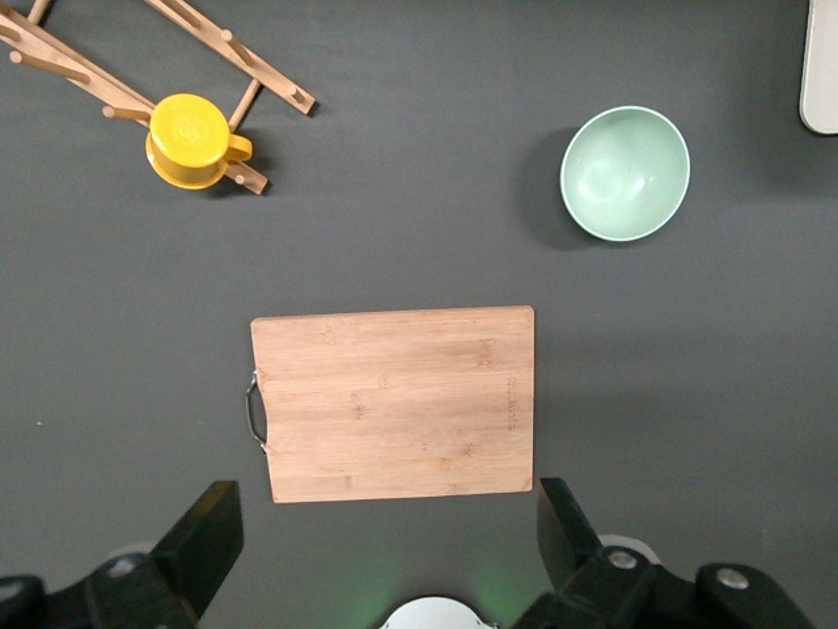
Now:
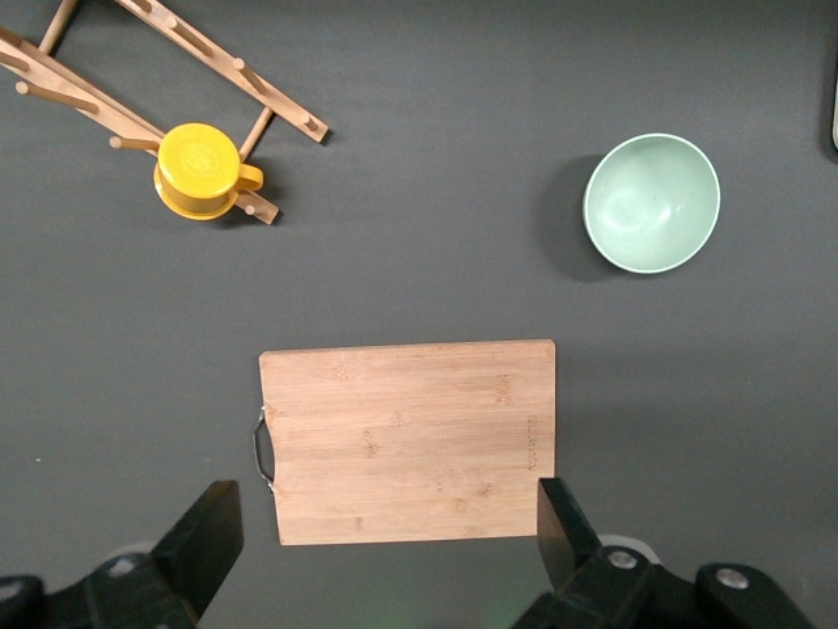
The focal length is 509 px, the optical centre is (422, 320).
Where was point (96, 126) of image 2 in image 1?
[88, 96]
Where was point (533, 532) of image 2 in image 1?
[513, 490]
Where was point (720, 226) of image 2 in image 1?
[691, 193]
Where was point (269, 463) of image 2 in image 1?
[261, 424]
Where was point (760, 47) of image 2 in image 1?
[731, 22]
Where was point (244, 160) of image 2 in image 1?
[233, 131]
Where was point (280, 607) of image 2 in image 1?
[274, 561]
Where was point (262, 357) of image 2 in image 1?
[253, 322]
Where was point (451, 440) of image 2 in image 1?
[435, 402]
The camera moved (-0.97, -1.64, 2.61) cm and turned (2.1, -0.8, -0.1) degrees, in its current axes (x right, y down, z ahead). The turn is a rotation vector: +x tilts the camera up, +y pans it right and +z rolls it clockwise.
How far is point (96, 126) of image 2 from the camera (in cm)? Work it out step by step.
In image 1: (88, 96)
Lens distortion: small
Corrected for the turn = (88, 96) rotated by (-2.1, 0.8, 0.1) degrees = (103, 119)
Parallax in x = 103 - 96 = 7 px, too small to triangulate
Depth by eye ≈ 52.9 cm
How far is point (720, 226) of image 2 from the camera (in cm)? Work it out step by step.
In image 1: (691, 193)
Lens distortion: small
Corrected for the turn = (691, 193) rotated by (-2.1, 0.8, 0.1) degrees = (698, 212)
Parallax in x = 698 - 720 = -22 px
Pixels from centre = 698 - 422 = 276 px
Depth = (focal length * move right - pixels from centre * move ahead) / parallax = (509 * (-0.97) - 276 * 2.61) / (-22) = (-493.73 - 720.36) / (-22) = -1214.09 / (-22) = 55.2 cm
